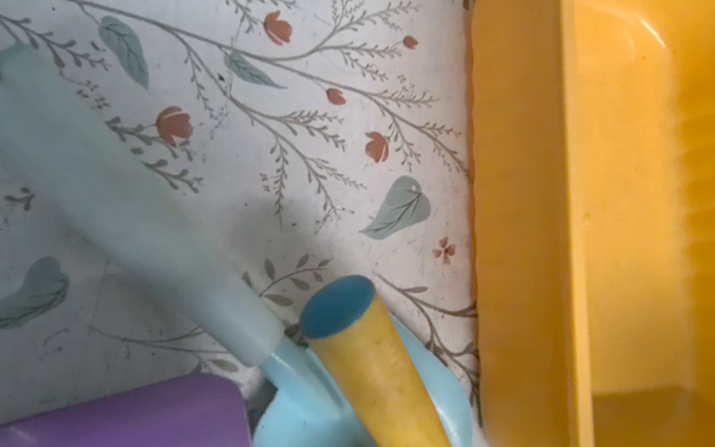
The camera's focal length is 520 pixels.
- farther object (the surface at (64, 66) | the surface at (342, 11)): the surface at (342, 11)
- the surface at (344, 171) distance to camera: 8.0 in
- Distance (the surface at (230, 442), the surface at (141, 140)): 3.7 in
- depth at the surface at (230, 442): 5.5 in
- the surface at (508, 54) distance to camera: 7.9 in
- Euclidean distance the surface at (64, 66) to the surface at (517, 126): 6.0 in
